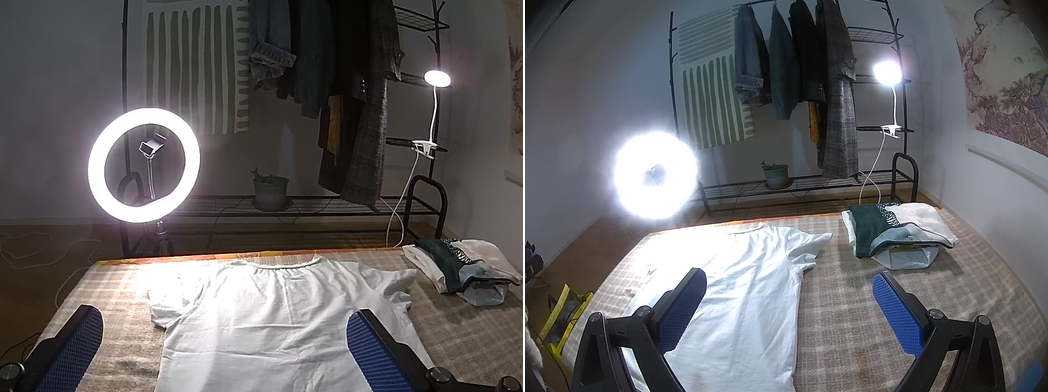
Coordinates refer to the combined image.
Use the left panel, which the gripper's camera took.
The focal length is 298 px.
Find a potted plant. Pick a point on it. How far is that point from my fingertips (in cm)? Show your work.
Where the fingertips would meet: at (221, 303), depth ~ 13.1 cm
Potted plant: at (270, 191), depth ~ 118.0 cm
Ahead = object depth - fingertip depth = 118.0 - 13.1 = 104.9 cm
Right of the fingertips ~ 19.7 cm
Down from the fingertips ~ -17.3 cm
Total distance = sqrt(ahead**2 + right**2 + down**2) = sqrt(104.9**2 + 19.7**2 + (-17.3)**2) = 108.1 cm
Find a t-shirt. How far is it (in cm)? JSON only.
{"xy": [269, 379], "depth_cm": 35.2}
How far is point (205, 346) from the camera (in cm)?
42.0
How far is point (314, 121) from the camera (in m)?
1.471
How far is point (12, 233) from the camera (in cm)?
155.6
